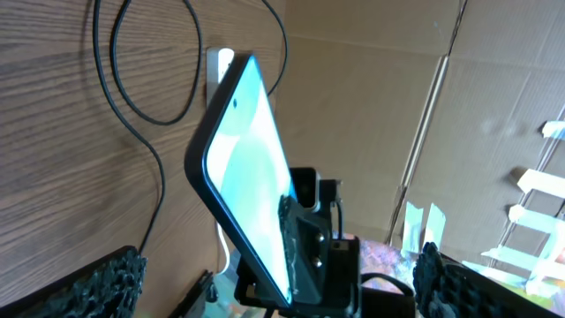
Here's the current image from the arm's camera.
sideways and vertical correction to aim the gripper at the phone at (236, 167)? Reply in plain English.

1.8 cm to the left and 1.8 cm up.

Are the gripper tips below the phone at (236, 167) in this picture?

Yes.

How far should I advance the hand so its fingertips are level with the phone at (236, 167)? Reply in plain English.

3.2 cm more.

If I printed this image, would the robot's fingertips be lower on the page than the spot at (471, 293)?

No.

